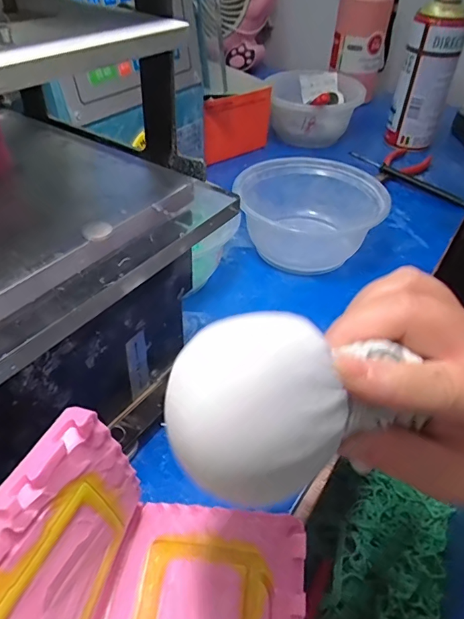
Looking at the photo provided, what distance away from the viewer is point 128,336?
241 mm

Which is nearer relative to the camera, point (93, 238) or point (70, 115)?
point (93, 238)

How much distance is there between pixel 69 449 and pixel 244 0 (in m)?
0.837

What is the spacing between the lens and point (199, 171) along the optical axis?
21.2 cm

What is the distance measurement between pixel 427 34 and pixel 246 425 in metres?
0.574

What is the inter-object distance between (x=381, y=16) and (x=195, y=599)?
75.7cm

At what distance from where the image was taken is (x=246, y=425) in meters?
0.124

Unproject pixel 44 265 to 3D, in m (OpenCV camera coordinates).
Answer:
(-0.067, -0.016, 0.161)

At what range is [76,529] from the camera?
0.176 m

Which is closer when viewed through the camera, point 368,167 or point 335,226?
point 335,226

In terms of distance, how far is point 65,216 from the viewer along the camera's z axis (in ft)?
0.612

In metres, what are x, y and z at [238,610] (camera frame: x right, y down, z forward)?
(0.003, 0.133, 0.199)

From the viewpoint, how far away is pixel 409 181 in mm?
533

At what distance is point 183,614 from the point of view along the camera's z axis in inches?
7.68

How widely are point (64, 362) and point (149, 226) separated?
0.077 m

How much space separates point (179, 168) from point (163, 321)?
9.6 cm

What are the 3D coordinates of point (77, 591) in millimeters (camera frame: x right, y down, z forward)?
(-62, 113, 180)

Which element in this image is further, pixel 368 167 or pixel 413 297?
pixel 368 167

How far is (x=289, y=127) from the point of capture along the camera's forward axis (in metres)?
0.586

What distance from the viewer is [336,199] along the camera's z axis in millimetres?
448

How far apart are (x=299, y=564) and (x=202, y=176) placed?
186mm

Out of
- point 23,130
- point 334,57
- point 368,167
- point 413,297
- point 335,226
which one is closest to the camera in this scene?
point 413,297

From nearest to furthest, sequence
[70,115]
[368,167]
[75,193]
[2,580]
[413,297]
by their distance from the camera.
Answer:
[2,580] → [413,297] → [75,193] → [70,115] → [368,167]
